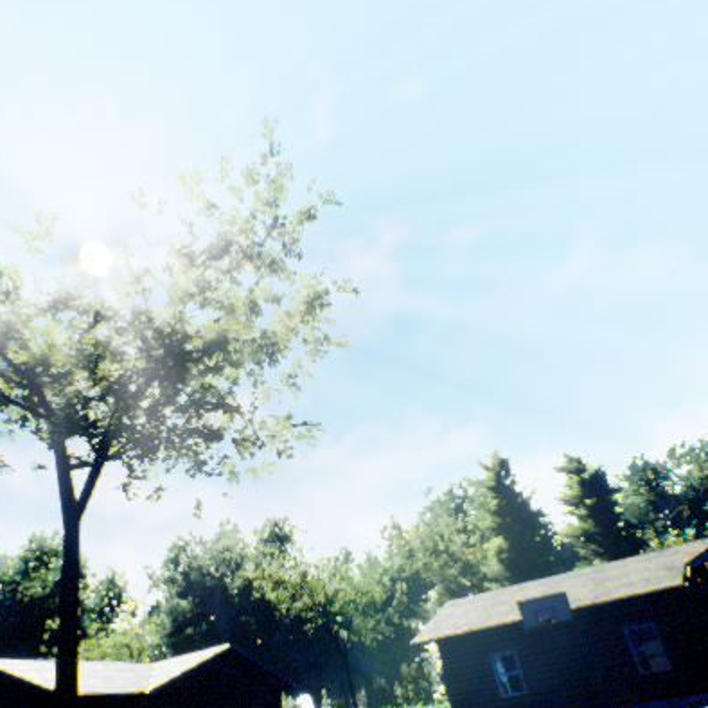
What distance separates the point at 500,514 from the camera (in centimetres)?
5725

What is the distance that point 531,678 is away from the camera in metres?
21.1

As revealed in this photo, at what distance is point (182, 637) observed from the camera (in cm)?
7224

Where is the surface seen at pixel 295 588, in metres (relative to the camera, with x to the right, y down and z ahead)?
(-7.02, 28.29, 64.79)

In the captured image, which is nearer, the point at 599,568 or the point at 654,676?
the point at 654,676

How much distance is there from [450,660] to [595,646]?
18.3 feet

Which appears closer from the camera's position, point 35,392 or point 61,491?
point 61,491

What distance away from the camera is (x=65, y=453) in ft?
59.0

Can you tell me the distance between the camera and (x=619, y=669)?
20.1 meters

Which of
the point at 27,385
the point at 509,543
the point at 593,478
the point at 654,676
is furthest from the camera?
the point at 593,478

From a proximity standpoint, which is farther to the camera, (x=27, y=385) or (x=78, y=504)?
(x=27, y=385)

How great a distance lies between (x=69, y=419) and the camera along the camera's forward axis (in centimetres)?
1560

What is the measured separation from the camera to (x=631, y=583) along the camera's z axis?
21.5m

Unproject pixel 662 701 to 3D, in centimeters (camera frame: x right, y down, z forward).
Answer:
(1053, 1204, 1908)

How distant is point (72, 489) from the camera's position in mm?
16884

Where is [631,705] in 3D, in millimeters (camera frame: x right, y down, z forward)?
(9671, 12392, 19350)

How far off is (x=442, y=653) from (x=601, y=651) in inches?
236

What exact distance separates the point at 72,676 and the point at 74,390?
1253 cm

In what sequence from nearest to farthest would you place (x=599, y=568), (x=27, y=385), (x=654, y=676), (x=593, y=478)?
(x=654, y=676)
(x=27, y=385)
(x=599, y=568)
(x=593, y=478)

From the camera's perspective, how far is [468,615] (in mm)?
24088

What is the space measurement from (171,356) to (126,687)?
1644 centimetres

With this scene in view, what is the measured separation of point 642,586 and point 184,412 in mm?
18798

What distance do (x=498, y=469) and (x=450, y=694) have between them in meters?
39.4
